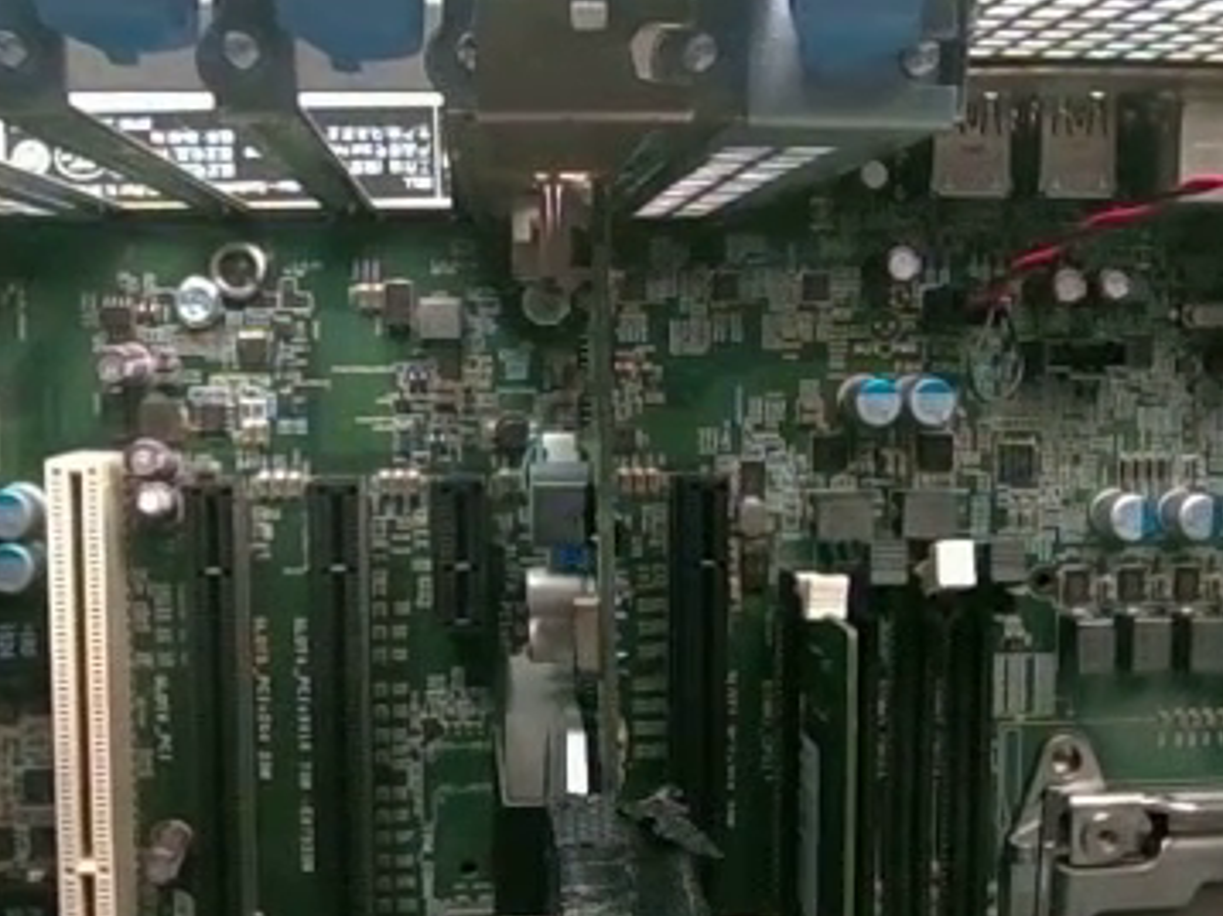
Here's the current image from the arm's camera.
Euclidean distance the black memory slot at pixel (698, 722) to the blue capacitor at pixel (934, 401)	6.8 centimetres
